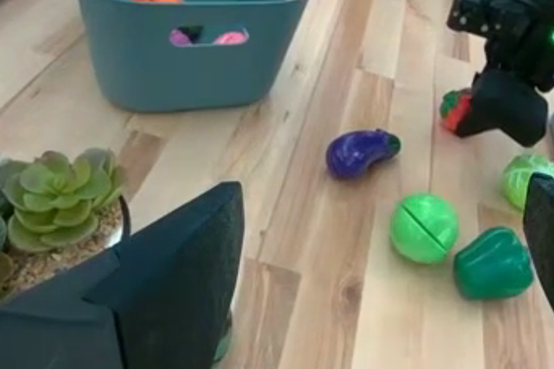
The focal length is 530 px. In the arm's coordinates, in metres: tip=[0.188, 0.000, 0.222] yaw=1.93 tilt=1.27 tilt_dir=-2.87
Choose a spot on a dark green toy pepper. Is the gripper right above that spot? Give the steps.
Dark green toy pepper: pixel (491, 261)
Going straight down, the gripper lands: below the picture
Error right in the picture ≈ 0.157 m
Error up in the picture ≈ 0.150 m
Picture right, in the arm's axes = (cos(yaw), sin(yaw)) = (cos(1.93), sin(1.93)) = (-0.352, 0.936)
Picture up, in the arm's axes = (-sin(yaw), cos(yaw)) = (-0.936, -0.352)
Move = error right * picture right + error up * picture up = 0.157 * (-0.352, 0.936) + 0.150 * (-0.936, -0.352) = (-0.196, 0.094) m
Target = tip + move = (0.188, 0.000) + (-0.196, 0.094) = (-0.008, 0.094) m
Distance to move = sqrt((-0.196)^2 + 0.094^2) = 0.217 m
Lined up (within 0.02 m)? 0.217 >= 0.02, so no
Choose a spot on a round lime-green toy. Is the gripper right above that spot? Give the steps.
Round lime-green toy: pixel (426, 224)
Going straight down, the gripper lands: below the picture
Error right in the picture ≈ 0.108 m
Error up in the picture ≈ 0.169 m
Picture right, in the arm's axes = (cos(yaw), sin(yaw)) = (cos(1.93), sin(1.93)) = (-0.352, 0.936)
Picture up, in the arm's axes = (-sin(yaw), cos(yaw)) = (-0.936, -0.352)
Move = error right * picture right + error up * picture up = 0.108 * (-0.352, 0.936) + 0.169 * (-0.936, -0.352) = (-0.196, 0.042) m
Target = tip + move = (0.188, 0.000) + (-0.196, 0.042) = (-0.008, 0.042) m
Distance to move = sqrt((-0.196)^2 + 0.042^2) = 0.200 m
Lined up (within 0.02 m)? 0.200 >= 0.02, so no
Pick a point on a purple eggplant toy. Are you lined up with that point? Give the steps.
Purple eggplant toy: pixel (365, 146)
Going straight down, the gripper lands: below the picture
Error right in the picture ≈ 0.071 m
Error up in the picture ≈ 0.251 m
Picture right, in the arm's axes = (cos(yaw), sin(yaw)) = (cos(1.93), sin(1.93)) = (-0.352, 0.936)
Picture up, in the arm's axes = (-sin(yaw), cos(yaw)) = (-0.936, -0.352)
Move = error right * picture right + error up * picture up = 0.071 * (-0.352, 0.936) + 0.251 * (-0.936, -0.352) = (-0.260, -0.022) m
Target = tip + move = (0.188, 0.000) + (-0.260, -0.022) = (-0.072, -0.022) m
Distance to move = sqrt((-0.260)^2 + (-0.022)^2) = 0.261 m
Lined up (within 0.02 m)? 0.261 >= 0.02, so no
